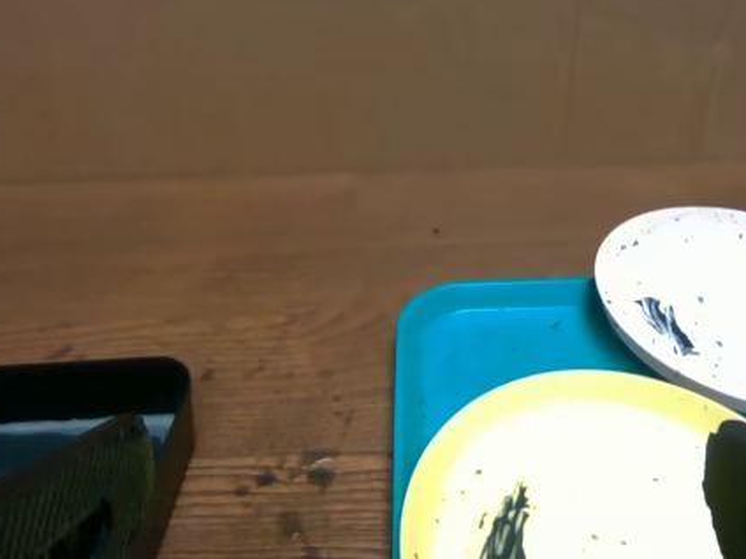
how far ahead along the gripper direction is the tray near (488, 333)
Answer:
24 centimetres forward.
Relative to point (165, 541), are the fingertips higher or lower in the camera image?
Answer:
In the camera image, the fingertips appear higher than point (165, 541).
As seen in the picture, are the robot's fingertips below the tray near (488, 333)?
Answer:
Yes.
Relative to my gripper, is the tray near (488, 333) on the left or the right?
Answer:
Going by the photo, right.
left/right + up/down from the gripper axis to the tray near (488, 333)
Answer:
Move 4 centimetres right and 14 centimetres down.
